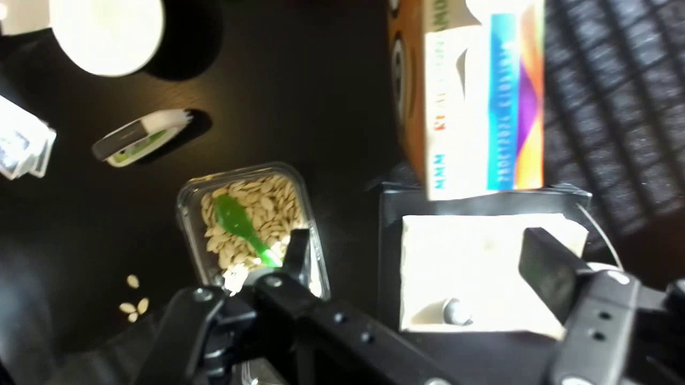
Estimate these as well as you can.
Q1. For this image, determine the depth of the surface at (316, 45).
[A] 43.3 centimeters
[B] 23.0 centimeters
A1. A

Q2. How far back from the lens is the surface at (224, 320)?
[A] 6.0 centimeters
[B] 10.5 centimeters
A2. B

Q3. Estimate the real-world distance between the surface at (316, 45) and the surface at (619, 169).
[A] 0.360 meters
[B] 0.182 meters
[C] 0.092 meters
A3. A

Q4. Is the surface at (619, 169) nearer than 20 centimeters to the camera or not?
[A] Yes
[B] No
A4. B

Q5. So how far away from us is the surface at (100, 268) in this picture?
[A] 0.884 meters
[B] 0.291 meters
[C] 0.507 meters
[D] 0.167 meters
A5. C

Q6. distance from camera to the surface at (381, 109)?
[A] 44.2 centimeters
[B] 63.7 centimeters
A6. A

